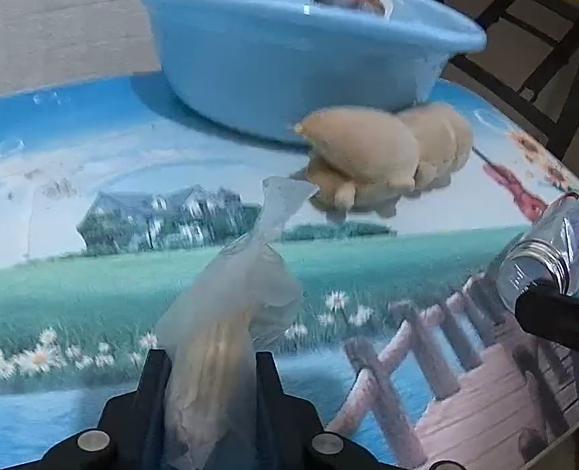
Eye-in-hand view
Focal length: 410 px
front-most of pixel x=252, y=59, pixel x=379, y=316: Pixel x=379, y=316.
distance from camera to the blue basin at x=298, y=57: 19.0 cm.
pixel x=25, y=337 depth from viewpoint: 12.7 cm.
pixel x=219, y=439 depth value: 10.1 cm.
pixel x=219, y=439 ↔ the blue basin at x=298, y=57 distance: 17.0 cm.
